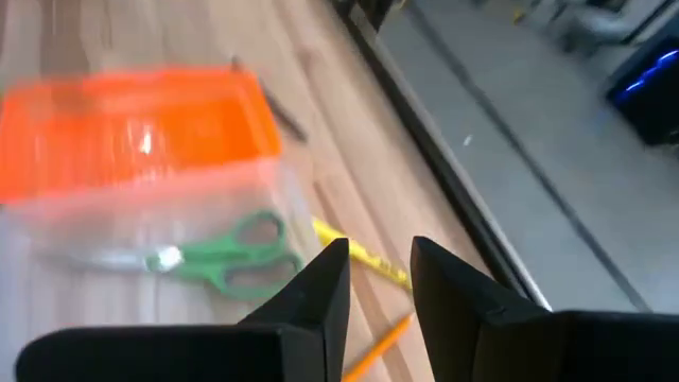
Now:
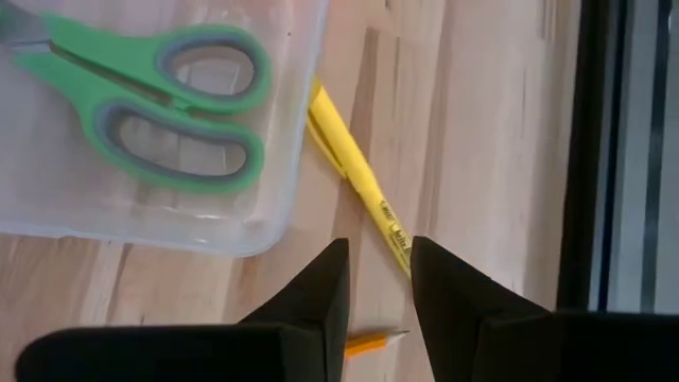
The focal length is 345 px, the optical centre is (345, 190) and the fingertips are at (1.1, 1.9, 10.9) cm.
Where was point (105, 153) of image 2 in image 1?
[232, 293]
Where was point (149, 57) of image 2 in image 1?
[230, 241]
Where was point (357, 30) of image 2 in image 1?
[309, 186]
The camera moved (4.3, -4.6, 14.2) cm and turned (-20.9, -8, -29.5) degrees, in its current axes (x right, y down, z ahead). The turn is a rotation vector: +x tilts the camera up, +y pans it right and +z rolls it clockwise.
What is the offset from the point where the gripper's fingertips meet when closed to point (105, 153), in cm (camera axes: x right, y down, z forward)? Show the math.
In image 1: (232, 293)
Lens distortion: small
Without the rotation = (232, 293) rotated by (20.9, 8, 29.5) degrees = (280, 115)
Disparity in x = 280 - 105 = 175 px
Pixels from centre = 280 - 345 = -65 px
Depth = (focal length * move right - pixels from centre * move ahead) / disparity = (345 * 4.3 - (-65) * 14.2) / 175 = (1483.5 - (-923)) / 175 = 2406.5 / 175 = 13.8 cm
Right of the camera ≈ -9.8 cm
Down from the camera ≈ -1.5 cm
Offset = (right, down, depth) - fingertips = (-9.8, -1.5, 13.8) - (1.1, 1.9, 10.9) = (-10.9, -3.4, 2.9) cm
Between the fingers? no
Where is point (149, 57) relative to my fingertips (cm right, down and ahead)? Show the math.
In image 1: (230, 241)
Lens distortion: small
Without the rotation = (230, 241) rotated by (20.9, 8, 29.5) degrees = (299, 67)
Disparity in x = 299 - 149 = 150 px
Pixels from centre = 299 - 345 = -46 px
Depth = (focal length * move right - pixels from centre * move ahead) / disparity = (345 * 4.3 - (-46) * 14.2) / 150 = (1483.5 - (-653.2)) / 150 = 2136.7 / 150 = 14.2 cm
Right of the camera = (x - centre x) * depth / focal length = (149 - 345) * 14.2 / 345 = -8.1 cm
Down from the camera = (y - centre y) * depth / focal length = (57 - 190) * 14.2 / 345 = -5.5 cm
Offset = (right, down, depth) - fingertips = (-8.1, -5.5, 14.2) - (1.1, 1.9, 10.9) = (-9.2, -7.4, 3.3) cm
Between the fingers? no
